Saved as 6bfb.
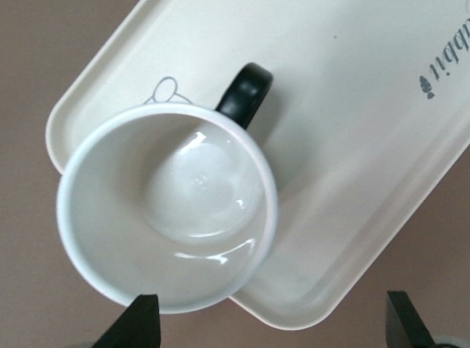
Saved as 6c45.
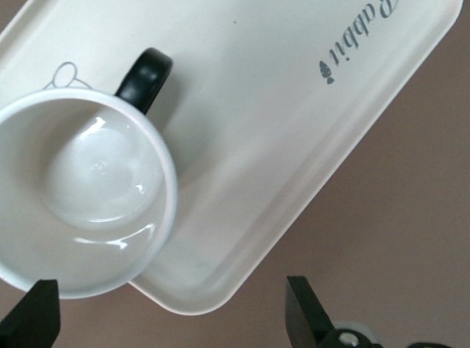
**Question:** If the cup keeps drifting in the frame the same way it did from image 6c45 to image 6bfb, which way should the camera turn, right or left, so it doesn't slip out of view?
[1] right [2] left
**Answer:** [1]

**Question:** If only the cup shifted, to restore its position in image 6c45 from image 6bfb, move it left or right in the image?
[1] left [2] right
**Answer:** [1]

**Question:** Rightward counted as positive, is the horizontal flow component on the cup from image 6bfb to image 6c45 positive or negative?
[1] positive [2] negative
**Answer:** [2]

